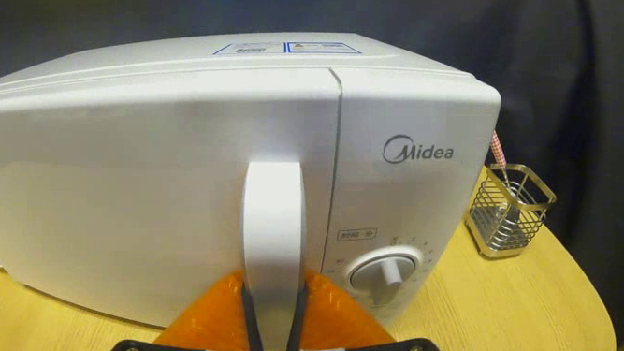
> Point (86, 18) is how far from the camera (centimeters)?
Maybe 42.0cm.
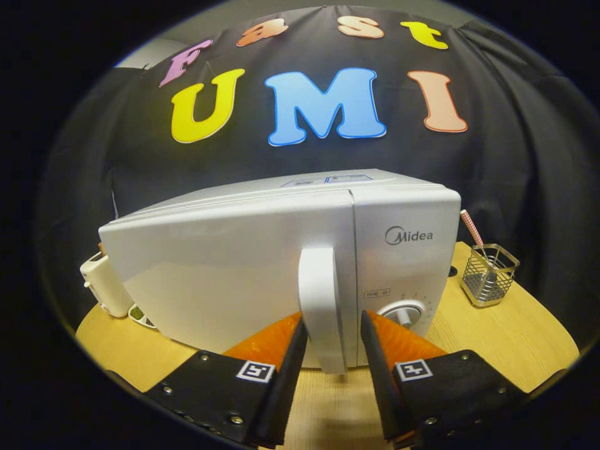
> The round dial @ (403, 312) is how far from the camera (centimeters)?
Maybe 12.3cm.
